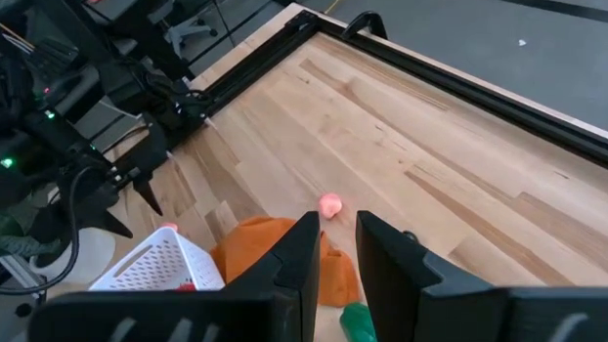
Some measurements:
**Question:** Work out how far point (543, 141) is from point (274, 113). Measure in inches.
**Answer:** 16.7

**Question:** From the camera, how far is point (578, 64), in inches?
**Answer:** 54.0

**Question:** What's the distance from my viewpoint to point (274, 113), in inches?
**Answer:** 23.8

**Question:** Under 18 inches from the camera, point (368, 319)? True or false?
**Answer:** true

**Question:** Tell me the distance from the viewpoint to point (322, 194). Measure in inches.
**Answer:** 18.0

